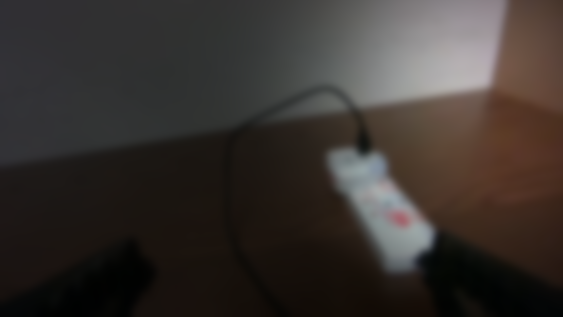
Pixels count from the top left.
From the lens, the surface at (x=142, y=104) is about 568 mm away.
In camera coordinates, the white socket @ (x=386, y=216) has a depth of 305 mm.
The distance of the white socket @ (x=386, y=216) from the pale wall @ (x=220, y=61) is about 414 mm.
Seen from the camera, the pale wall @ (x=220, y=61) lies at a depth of 547 mm.
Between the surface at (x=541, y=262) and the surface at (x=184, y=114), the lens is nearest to the surface at (x=541, y=262).
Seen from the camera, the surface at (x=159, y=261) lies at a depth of 324 mm.
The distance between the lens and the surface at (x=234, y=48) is 539 mm.
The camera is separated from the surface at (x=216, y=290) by 282 mm.
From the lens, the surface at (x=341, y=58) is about 572 mm away.
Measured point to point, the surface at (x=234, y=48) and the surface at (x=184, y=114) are 168 mm apart.
